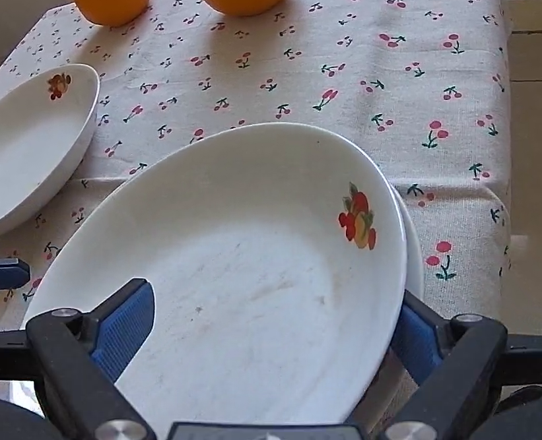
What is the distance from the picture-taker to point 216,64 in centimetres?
35.1

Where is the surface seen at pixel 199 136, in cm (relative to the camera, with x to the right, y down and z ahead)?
(-4.6, -5.3, 31.0)

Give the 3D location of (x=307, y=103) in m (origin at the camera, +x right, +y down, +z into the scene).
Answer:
(0.022, -0.069, 0.290)

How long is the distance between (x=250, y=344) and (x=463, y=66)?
203 millimetres

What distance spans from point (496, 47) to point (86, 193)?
0.925 ft

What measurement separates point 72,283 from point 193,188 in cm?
7.0

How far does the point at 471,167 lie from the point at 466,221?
0.032m

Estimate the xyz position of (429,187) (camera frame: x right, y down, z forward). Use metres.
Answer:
(0.075, -0.015, 0.224)

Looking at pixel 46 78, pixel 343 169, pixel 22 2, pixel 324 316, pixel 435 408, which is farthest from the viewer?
pixel 22 2

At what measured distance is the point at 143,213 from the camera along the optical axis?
8.84 inches

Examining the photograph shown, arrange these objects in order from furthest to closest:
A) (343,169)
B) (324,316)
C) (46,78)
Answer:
(46,78)
(343,169)
(324,316)

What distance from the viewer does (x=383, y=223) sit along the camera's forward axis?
14.7 centimetres

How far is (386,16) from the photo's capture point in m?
0.308

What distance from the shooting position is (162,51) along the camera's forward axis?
391mm

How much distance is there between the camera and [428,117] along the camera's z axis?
0.250 metres

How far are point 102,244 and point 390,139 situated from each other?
15.4 centimetres

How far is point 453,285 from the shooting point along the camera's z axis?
0.193m

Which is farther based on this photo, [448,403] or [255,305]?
[255,305]

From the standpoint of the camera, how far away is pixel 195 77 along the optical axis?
0.352 metres

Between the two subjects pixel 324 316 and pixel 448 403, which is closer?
pixel 448 403

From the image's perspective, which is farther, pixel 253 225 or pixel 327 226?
pixel 253 225

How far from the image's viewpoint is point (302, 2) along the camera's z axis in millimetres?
360

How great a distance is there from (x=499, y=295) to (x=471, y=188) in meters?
0.052
